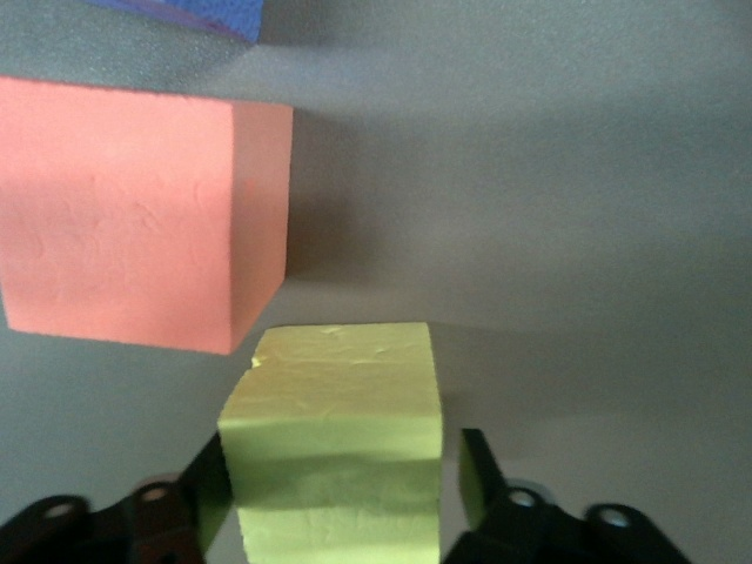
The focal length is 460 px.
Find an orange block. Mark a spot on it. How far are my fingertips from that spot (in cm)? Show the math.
Where the fingertips would meet: pixel (351, 459), depth ≈ 16.4 cm
Orange block: pixel (145, 199), depth ≈ 10.1 cm
Ahead = object depth − fingertip depth = 10.1 − 16.4 = -6.3 cm
Right of the fingertips ≈ -4.2 cm
Down from the fingertips ≈ -8.2 cm
Straight-line distance = √(ahead² + right² + down²) = √((-6.3)² + (-4.2)² + (-8.2)²) = 11.2 cm
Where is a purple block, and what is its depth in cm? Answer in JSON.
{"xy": [236, 18], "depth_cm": 12.1}
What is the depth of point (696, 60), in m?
0.138
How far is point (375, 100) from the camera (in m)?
0.146
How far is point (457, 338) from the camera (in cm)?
17.6
